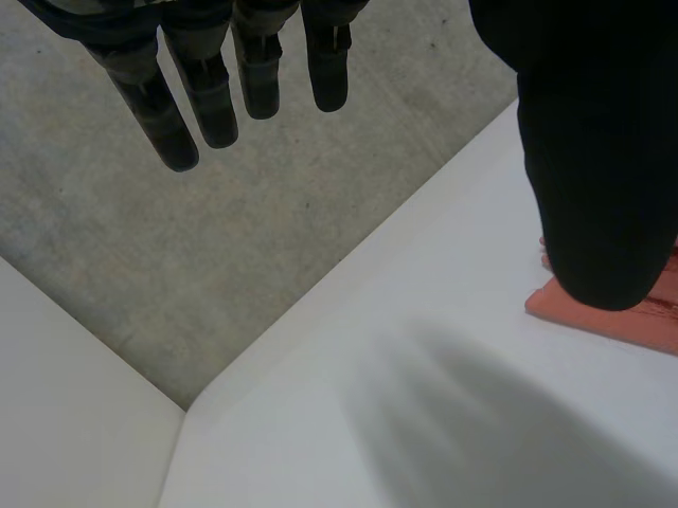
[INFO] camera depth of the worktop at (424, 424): 0.253 metres
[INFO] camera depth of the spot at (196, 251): 0.618 metres
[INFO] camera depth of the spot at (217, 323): 0.642 metres
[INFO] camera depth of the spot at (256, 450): 0.377 metres
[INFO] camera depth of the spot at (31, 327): 0.504 metres
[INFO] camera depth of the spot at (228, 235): 0.623 metres
